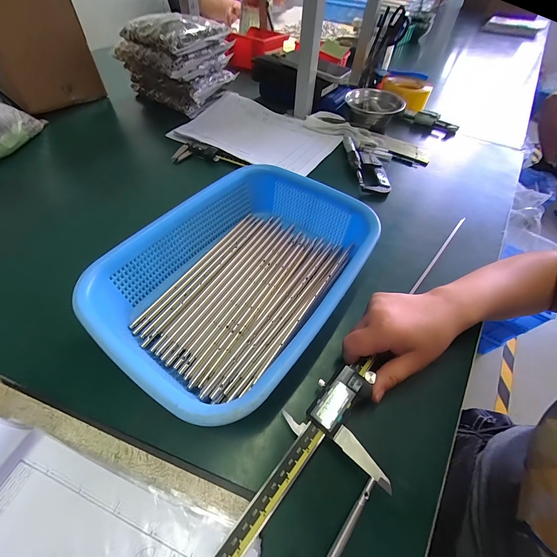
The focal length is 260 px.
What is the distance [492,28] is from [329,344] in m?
1.60

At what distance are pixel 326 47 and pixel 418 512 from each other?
899 mm

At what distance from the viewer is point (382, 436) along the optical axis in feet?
0.80

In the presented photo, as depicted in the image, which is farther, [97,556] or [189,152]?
[189,152]

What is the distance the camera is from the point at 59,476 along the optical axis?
205 millimetres

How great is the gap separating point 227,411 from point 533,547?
24.1 cm

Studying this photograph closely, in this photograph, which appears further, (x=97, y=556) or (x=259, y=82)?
(x=259, y=82)

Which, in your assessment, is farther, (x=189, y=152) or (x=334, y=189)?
(x=189, y=152)

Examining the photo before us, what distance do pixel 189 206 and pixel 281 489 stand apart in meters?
0.29

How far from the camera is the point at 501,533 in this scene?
0.779 ft

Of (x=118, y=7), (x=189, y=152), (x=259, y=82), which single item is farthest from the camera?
(x=118, y=7)

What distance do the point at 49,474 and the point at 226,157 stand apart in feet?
1.57

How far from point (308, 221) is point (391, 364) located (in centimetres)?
21.7

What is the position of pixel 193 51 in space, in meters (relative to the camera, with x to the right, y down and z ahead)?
(-0.163, -0.433, 0.497)

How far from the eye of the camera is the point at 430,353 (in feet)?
0.79

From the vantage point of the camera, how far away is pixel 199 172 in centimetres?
52.0

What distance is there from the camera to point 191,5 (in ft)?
1.75

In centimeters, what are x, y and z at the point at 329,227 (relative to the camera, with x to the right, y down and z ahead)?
(7.0, -7.0, 36.1)

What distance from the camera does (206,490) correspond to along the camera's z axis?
0.695ft

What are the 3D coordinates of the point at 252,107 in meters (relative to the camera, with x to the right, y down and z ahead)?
(-0.059, -0.381, 0.583)

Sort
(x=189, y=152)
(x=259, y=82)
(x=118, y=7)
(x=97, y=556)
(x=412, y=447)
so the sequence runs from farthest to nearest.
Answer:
(x=118, y=7), (x=259, y=82), (x=189, y=152), (x=412, y=447), (x=97, y=556)

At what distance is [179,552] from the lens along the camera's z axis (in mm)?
185

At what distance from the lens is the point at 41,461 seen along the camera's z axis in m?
0.21
